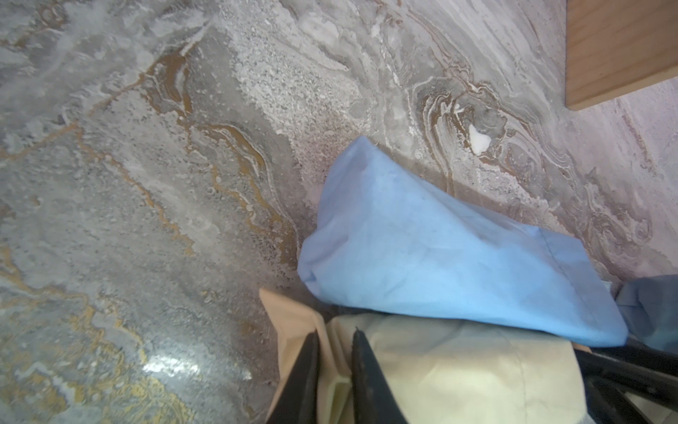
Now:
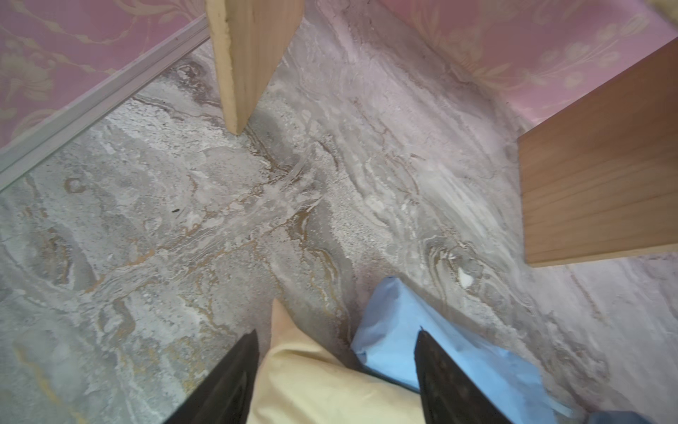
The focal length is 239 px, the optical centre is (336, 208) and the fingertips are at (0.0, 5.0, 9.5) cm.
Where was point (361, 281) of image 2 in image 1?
[310, 168]
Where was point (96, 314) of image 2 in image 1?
out of view
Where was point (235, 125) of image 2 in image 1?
out of view
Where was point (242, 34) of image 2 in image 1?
out of view
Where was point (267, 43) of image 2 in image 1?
out of view
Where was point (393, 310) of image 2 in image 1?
[359, 190]
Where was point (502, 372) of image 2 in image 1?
[542, 256]
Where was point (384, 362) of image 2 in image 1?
[346, 285]
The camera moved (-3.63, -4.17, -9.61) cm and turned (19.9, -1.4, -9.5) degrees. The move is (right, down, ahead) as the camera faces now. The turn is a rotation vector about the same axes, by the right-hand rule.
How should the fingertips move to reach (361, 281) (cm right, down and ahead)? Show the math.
In image 1: (310, 168)
Lens distortion: small
Corrected for the turn = (310, 168) rotated by (-19.9, 1.4, 9.5) degrees = (316, 248)
Parallax in x = 316 − 361 = -45 px
Pixels from centre = 316 − 336 = -20 px
Depth = (focal length × move right − pixels from centre × move ahead) ÷ parallax = (239 × (-3.63) − (-20) × (-9.61)) ÷ (-45) = (-867.57 − 192.2) ÷ (-45) = -1059.77 ÷ (-45) = 23.6 cm
Right of the camera ≈ 2.5 cm
Down from the camera ≈ 6.7 cm
Offset = (right, down, depth) − fingertips = (2.5, 6.7, 23.6) − (0.0, 5.0, 9.5) = (2.5, 1.7, 14.1) cm
Between the fingers? no
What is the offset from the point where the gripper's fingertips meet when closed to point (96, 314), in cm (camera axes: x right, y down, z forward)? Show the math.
In image 1: out of view, so can't triangulate
Depth ≈ 16.6 cm
Right of the camera ≈ -16.8 cm
Down from the camera ≈ 7.0 cm
Offset = (right, down, depth) − fingertips = (-16.8, 7.0, 16.6) − (0.0, 5.0, 9.5) = (-16.8, 2.0, 7.1) cm
Between the fingers? no
